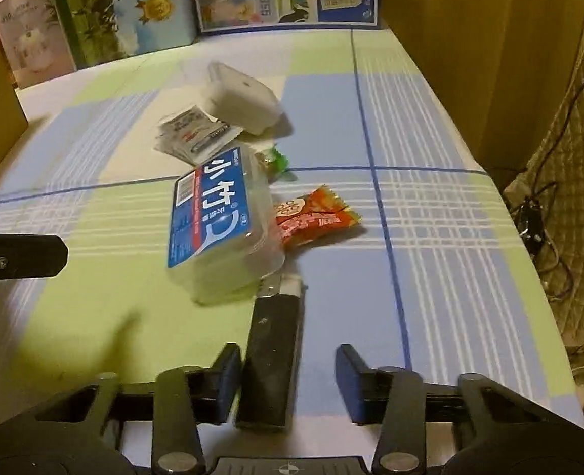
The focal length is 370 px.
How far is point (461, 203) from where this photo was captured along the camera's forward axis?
24.1 centimetres

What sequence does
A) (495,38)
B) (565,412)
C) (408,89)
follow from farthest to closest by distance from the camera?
(495,38) > (408,89) > (565,412)

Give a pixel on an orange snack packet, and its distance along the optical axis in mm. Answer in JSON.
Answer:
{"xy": [315, 216], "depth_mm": 216}

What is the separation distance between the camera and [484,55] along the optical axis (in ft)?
2.012

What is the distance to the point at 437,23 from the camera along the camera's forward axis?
0.575 meters

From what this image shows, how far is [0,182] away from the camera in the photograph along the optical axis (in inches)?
12.31

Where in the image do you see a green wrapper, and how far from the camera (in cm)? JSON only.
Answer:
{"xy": [274, 161], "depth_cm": 25.9}

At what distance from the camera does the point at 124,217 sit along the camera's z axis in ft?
0.832

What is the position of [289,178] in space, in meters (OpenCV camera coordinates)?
(-0.002, -0.042, 0.267)

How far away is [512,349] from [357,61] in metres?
0.366

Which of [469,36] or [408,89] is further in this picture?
[469,36]

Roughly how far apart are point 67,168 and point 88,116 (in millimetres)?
109

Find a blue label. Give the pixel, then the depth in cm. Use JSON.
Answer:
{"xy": [223, 226], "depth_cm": 17.9}

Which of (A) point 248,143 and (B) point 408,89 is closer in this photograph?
(A) point 248,143

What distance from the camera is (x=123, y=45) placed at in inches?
19.44

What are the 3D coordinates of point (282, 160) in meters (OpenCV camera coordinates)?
(-0.007, -0.054, 0.259)

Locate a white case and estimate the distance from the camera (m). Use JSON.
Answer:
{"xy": [244, 100], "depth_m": 0.271}

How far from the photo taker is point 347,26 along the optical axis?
502 millimetres

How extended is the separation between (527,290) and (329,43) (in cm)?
40.8

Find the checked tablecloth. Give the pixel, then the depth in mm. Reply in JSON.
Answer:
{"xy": [441, 216], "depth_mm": 233}

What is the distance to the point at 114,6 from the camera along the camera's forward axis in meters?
0.443

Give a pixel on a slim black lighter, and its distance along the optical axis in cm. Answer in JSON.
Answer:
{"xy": [273, 358], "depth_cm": 16.4}
